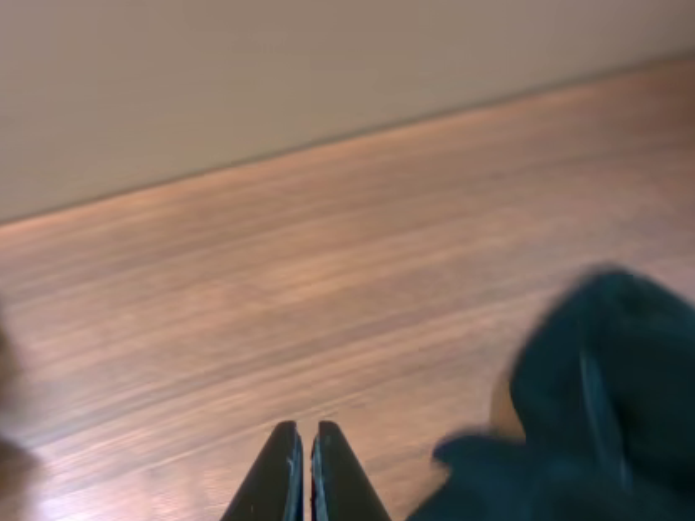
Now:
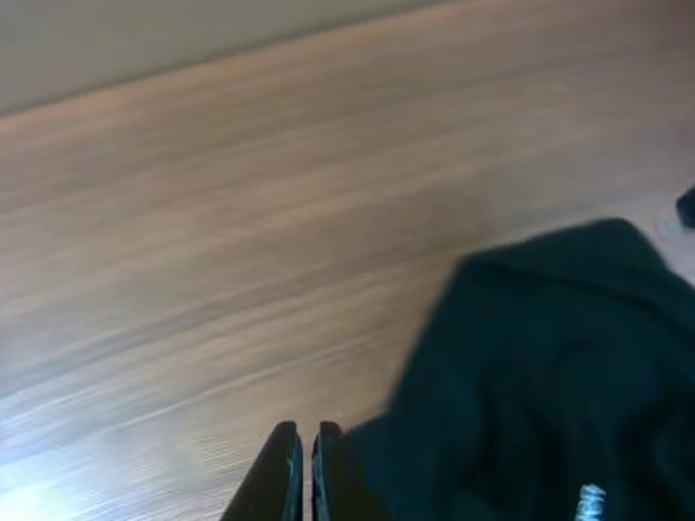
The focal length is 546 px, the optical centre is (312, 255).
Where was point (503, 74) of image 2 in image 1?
[476, 177]
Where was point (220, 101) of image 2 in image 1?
[243, 198]
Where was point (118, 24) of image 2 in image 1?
[164, 138]
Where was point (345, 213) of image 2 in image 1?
[344, 290]
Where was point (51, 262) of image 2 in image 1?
[100, 328]
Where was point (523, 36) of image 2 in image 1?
[493, 146]
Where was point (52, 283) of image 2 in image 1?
[101, 346]
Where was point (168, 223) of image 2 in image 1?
[198, 297]
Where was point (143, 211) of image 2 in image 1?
[177, 288]
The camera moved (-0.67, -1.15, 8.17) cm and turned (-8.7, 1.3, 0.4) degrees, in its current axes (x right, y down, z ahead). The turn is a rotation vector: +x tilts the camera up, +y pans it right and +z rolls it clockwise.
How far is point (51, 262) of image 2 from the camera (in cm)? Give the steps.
Match in image 1: (100, 328)
Lens distortion: small
With the camera's turn undone = (100, 328) rotated by (8.7, -1.3, -0.4) degrees = (88, 246)
Disparity in x = 88 - 51 = 37 px
Pixels from centre = 88 - 312 = -224 px
Depth = (focal length × move right - pixels from centre × move ahead) / disparity = (546 × (-0.67) - (-224) × 8.17) / 37 = (-365.82 - (-1830.08)) / 37 = 1464.26 / 37 = 39.6 cm
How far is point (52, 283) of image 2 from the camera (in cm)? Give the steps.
Match in image 1: (101, 346)
Lens distortion: small
With the camera's turn undone = (101, 346) rotated by (8.7, -1.3, -0.4) degrees = (90, 264)
Disparity in x = 90 - 52 = 38 px
Pixels from centre = 90 - 312 = -222 px
Depth = (focal length × move right - pixels from centre × move ahead) / disparity = (546 × (-0.67) - (-222) × 8.17) / 38 = (-365.82 - (-1813.74)) / 38 = 1447.92 / 38 = 38.1 cm
